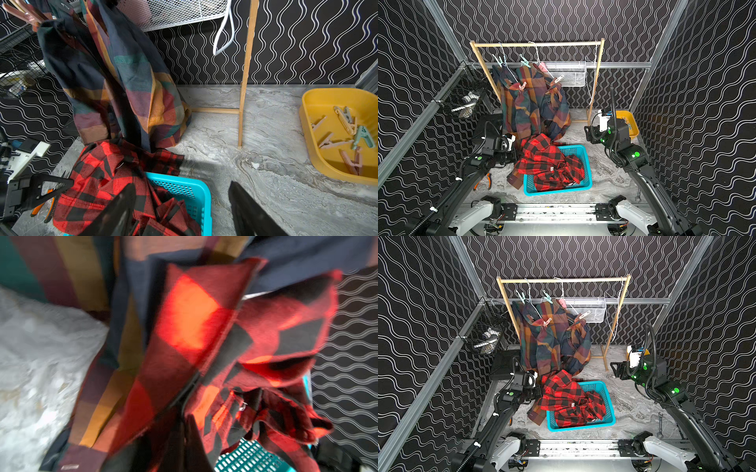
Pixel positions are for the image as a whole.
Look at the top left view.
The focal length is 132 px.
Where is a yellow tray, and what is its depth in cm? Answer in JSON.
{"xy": [319, 164], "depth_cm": 32.3}
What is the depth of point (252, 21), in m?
0.25
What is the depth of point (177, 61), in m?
0.61
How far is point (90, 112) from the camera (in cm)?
37.7
